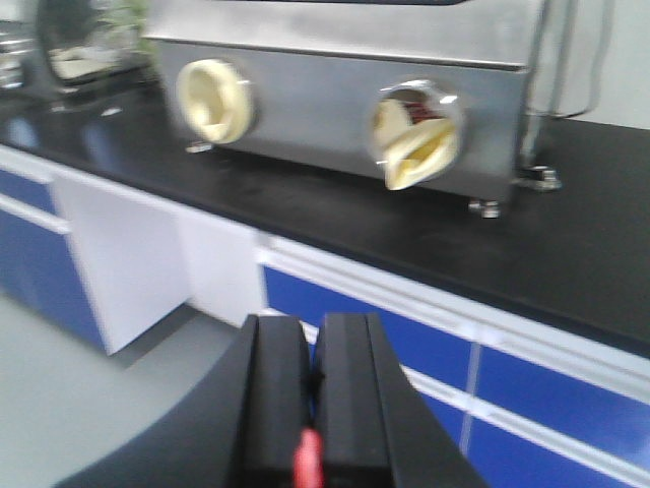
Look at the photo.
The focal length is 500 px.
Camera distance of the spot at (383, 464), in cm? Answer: Looks like 7.4 cm.
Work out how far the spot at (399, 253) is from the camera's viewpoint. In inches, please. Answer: About 27.5 in from the camera.
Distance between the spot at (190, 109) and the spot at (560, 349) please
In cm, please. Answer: Looks like 72.1 cm.
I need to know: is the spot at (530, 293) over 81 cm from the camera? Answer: No
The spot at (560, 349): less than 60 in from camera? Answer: Yes
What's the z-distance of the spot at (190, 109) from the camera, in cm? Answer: It's roughly 93.9 cm from the lens.
